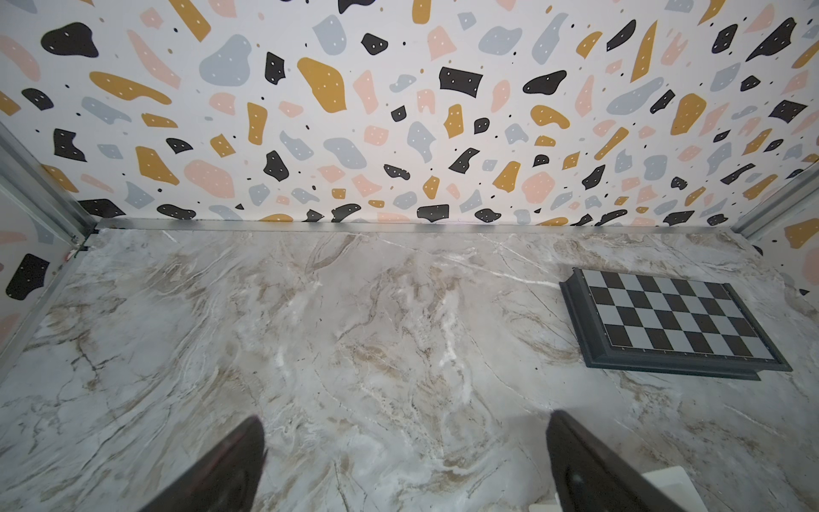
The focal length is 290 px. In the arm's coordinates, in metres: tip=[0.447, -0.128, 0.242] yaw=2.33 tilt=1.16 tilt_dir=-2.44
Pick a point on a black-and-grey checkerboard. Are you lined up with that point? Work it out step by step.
Black-and-grey checkerboard: pixel (672, 323)
Where the gripper would land, going straight down: (375, 485)
Gap right in the image ≈ 0.376 m
Gap up in the image ≈ 0.159 m
Image right, in the arm's axes = (cos(yaw), sin(yaw)) = (cos(2.33), sin(2.33)) = (-0.688, 0.725)
Image up, in the arm's axes = (-sin(yaw), cos(yaw)) = (-0.725, -0.688)
Move = gap right * image right + gap up * image up = 0.376 * (-0.688, 0.725) + 0.159 * (-0.725, -0.688) = (-0.374, 0.163) m
New position = tip + move = (0.447, -0.128) + (-0.374, 0.163) = (0.073, 0.035) m
Length of the move = sqrt((-0.374)^2 + 0.163^2) = 0.408 m
Lined up (within 0.02 m)? 0.408 >= 0.02, so no
